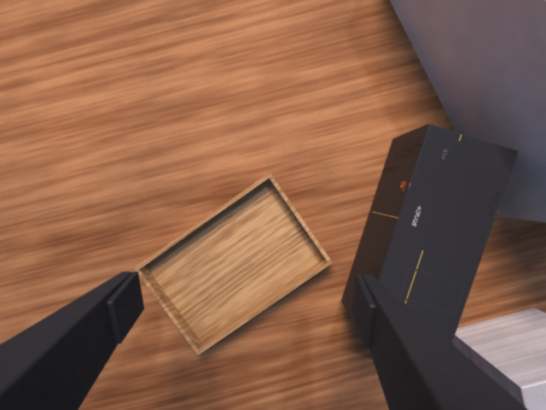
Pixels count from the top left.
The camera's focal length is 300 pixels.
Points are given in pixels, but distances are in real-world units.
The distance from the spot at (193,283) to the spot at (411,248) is 119 mm.
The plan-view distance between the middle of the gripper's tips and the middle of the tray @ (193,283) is 13 mm.
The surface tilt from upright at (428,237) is 90°.
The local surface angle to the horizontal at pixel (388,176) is 90°.
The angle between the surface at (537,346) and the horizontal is 90°.
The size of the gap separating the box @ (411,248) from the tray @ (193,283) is 14 mm.
